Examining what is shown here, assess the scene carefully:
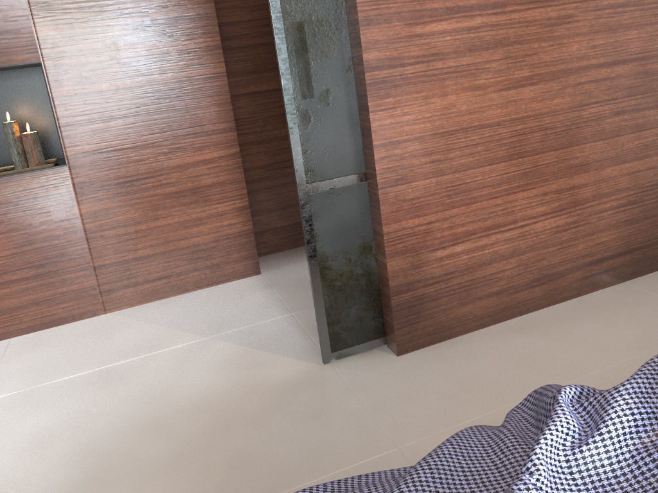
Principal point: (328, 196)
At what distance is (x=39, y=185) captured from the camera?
275 cm

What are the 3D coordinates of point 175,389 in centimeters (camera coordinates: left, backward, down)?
(59, -216, 74)

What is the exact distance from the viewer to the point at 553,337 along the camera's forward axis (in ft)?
7.09

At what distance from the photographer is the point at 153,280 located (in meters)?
3.03

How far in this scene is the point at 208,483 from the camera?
5.40 ft

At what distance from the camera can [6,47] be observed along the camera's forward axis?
260 cm

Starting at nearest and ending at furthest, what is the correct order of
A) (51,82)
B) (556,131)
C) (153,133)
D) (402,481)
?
(402,481) → (556,131) → (51,82) → (153,133)

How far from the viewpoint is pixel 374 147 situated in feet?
6.51

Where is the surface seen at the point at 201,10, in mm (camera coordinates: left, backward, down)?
(644, -2865, -936)

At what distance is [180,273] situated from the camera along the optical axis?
121 inches

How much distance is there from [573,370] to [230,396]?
3.97 feet

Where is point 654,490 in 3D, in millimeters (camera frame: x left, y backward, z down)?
(-447, -780, 405)

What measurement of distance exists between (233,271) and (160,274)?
0.39 meters

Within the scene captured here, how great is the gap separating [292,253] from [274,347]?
1.17 m

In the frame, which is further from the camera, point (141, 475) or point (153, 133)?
point (153, 133)

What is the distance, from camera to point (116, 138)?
2834 millimetres

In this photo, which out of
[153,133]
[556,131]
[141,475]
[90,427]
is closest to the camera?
[141,475]

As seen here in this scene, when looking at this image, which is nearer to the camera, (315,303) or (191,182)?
(315,303)

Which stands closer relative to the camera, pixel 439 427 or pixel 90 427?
pixel 439 427

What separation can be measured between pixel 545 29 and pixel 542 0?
0.35 feet

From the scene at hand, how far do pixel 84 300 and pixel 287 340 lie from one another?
1.19 meters

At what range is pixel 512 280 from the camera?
90.9 inches

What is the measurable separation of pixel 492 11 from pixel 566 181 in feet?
2.50
